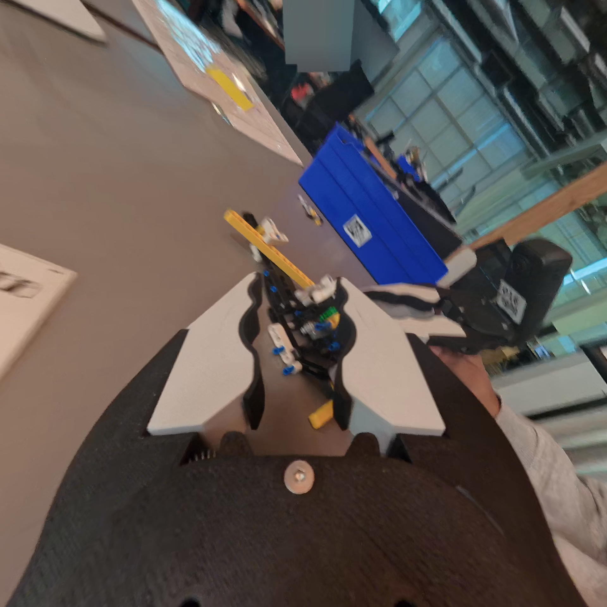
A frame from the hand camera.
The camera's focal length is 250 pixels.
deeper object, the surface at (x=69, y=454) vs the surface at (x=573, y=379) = the surface at (x=573, y=379)
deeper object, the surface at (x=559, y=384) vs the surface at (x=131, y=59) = the surface at (x=559, y=384)
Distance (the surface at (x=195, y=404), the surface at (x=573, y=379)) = 347.6 cm
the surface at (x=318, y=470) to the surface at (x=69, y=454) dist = 10.0 cm
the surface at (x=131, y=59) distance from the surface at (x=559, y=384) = 352.0 cm
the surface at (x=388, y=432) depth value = 6.4 cm
